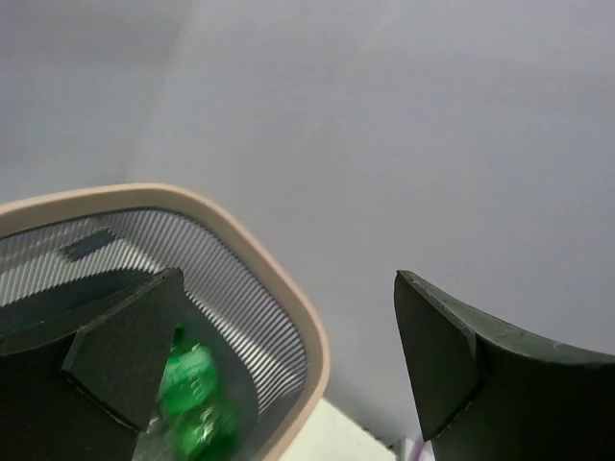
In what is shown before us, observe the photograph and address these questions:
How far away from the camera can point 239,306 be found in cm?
41.5

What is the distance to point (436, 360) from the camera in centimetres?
10.2

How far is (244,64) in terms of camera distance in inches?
22.43

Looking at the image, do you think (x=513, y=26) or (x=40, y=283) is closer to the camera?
(x=40, y=283)

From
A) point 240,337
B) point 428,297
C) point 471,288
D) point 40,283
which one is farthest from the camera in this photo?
point 471,288

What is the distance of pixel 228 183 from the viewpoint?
2.156 feet

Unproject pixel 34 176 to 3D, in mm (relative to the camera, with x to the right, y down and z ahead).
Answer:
(-367, -80, 514)

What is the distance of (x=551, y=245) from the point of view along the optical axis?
19.26 inches

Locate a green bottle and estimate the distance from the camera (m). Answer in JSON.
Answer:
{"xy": [190, 396], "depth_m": 0.411}

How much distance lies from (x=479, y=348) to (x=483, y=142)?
471mm

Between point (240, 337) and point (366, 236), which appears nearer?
point (240, 337)

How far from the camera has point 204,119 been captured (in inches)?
24.57

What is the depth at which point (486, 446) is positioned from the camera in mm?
77

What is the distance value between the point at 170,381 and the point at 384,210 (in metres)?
0.379

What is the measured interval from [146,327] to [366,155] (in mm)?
491

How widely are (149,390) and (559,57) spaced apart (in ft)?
1.699

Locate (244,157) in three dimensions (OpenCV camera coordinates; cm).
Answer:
(-9.3, -12.9, 62.8)

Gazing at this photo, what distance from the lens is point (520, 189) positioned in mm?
482
